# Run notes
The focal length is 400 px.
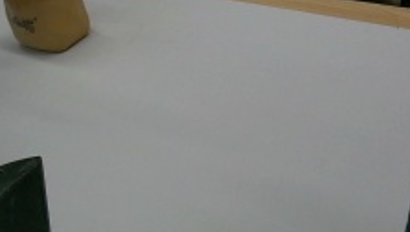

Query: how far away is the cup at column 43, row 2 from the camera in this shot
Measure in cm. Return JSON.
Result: {"result_cm": 38.5}
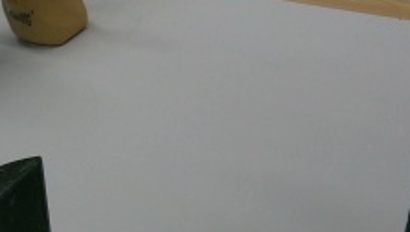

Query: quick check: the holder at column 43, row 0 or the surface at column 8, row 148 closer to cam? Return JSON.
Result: {"result": "surface at column 8, row 148"}
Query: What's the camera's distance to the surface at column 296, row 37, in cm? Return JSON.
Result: {"result_cm": 39.1}
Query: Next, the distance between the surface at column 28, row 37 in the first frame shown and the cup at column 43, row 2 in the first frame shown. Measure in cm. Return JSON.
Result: {"result_cm": 4.5}
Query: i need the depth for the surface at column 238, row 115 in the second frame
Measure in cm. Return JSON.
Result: {"result_cm": 30.6}
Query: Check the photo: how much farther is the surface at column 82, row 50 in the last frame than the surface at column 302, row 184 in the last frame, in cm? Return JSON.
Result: {"result_cm": 15.5}
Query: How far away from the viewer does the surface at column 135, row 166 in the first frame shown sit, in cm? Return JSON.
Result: {"result_cm": 27.8}
